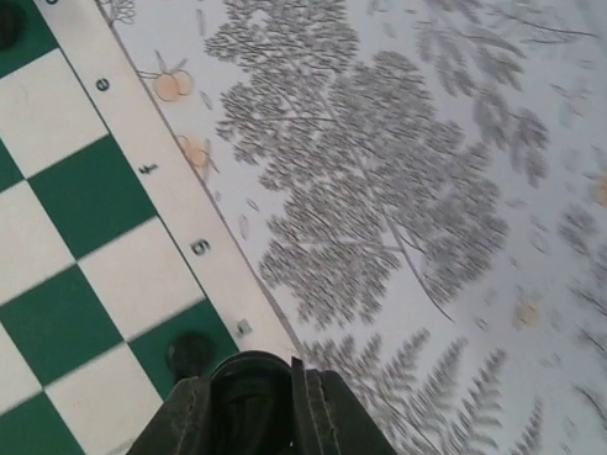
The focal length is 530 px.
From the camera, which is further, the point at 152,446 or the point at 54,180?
the point at 54,180

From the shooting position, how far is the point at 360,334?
22.8cm

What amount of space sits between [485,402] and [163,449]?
0.209 meters

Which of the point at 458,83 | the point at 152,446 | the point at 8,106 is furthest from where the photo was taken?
the point at 458,83

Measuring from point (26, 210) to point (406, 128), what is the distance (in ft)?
0.511

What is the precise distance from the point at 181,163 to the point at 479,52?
0.133 m

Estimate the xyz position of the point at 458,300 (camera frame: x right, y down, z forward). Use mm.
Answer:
(66, 31, 236)

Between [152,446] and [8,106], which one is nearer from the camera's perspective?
[152,446]

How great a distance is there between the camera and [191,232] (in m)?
0.208

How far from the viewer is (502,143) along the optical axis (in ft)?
0.769

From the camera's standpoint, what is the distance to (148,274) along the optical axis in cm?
20.6

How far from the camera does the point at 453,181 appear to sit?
0.231 metres

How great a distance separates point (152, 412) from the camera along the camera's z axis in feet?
0.690

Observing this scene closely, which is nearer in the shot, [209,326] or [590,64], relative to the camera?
[209,326]

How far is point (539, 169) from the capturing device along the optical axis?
0.784 ft

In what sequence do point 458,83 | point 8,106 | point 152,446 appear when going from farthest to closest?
point 458,83 → point 8,106 → point 152,446

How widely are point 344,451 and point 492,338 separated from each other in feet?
0.634

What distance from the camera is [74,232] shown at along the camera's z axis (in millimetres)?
198

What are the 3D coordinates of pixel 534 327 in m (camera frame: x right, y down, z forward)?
(0.101, 0.044, 0.245)

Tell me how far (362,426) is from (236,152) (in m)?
0.154

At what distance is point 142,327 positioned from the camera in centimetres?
20.7

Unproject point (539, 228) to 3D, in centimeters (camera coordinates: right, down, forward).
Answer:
(10.2, 0.0, 24.1)

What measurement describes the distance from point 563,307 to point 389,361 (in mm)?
83
